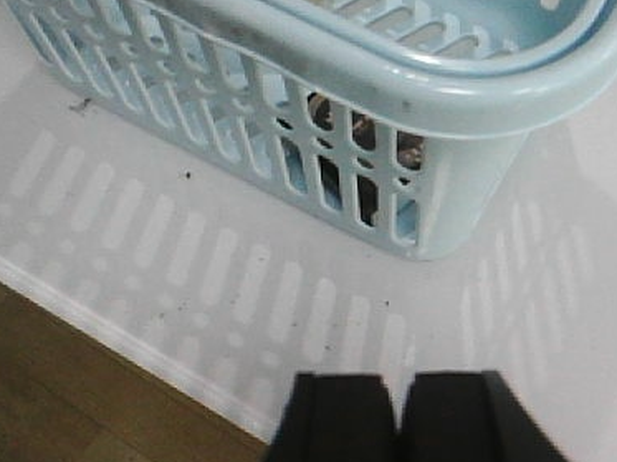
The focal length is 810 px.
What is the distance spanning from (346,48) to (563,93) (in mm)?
64

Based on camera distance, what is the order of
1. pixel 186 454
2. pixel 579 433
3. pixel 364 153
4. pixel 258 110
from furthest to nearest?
pixel 186 454, pixel 579 433, pixel 258 110, pixel 364 153

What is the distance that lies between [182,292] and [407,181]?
13.0cm

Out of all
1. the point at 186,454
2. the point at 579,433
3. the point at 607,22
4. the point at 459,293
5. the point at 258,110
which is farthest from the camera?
the point at 186,454

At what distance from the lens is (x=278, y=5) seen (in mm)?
241

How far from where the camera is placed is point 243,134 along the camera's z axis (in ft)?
1.229

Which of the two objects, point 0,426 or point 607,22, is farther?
point 0,426

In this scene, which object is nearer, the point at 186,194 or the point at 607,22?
the point at 607,22

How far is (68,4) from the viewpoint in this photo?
35.1 centimetres

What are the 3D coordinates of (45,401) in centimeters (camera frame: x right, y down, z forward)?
(-36.6, 23.8, 119.4)

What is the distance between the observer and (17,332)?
1.245 m

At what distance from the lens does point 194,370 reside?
1.269 ft

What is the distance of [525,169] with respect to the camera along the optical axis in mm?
428

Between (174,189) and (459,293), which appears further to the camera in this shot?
(174,189)

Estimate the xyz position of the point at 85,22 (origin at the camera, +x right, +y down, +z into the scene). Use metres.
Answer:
(-0.096, -0.090, 0.363)

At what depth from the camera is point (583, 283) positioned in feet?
1.302

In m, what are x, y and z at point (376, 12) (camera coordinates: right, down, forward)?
(0.040, -0.128, 0.474)

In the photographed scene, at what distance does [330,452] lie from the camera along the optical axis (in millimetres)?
97

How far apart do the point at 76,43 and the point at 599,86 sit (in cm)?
27.2

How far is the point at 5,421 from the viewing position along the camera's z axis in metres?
1.185

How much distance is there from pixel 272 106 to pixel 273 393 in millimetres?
134

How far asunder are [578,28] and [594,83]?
0.017 m

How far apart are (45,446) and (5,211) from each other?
0.822 meters
